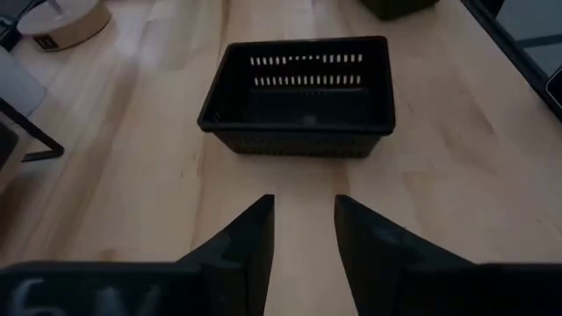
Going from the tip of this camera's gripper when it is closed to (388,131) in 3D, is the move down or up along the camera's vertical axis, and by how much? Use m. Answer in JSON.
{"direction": "up", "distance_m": 0.042}

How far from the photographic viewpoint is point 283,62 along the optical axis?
31.5cm

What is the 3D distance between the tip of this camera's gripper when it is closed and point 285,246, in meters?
0.146

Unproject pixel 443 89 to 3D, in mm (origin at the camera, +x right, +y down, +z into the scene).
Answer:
(187, -83, 330)

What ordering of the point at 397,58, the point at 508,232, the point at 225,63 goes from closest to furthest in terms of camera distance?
the point at 508,232 → the point at 225,63 → the point at 397,58

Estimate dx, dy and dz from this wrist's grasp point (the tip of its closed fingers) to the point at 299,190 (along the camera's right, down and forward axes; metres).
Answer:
(0.005, 0.010, 0.165)

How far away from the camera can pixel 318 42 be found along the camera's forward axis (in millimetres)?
291

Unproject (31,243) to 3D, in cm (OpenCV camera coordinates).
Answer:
(-24.2, 8.0, 27.0)

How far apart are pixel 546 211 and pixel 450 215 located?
3.16 inches

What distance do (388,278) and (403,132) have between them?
10.45 inches

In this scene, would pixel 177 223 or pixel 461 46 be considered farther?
pixel 461 46

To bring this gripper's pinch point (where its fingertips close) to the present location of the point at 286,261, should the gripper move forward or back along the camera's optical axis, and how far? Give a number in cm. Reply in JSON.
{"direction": "forward", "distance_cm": 12.7}

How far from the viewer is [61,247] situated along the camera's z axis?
0.867 ft

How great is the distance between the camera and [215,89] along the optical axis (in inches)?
10.78

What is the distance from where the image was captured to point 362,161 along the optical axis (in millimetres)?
287

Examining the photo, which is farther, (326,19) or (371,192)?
(326,19)

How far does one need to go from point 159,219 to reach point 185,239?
36 millimetres

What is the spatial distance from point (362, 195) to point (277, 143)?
0.303 feet

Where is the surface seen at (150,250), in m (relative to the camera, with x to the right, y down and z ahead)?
(-0.119, 0.081, 0.254)

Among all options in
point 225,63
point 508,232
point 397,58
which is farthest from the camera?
point 397,58

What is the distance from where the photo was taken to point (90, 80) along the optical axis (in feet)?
1.389

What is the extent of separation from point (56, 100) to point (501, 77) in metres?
0.590

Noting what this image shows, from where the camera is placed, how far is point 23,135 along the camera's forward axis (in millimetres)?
295

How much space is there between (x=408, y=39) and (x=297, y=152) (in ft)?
0.834

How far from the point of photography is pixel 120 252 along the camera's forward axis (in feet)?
0.839

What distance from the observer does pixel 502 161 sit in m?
0.272
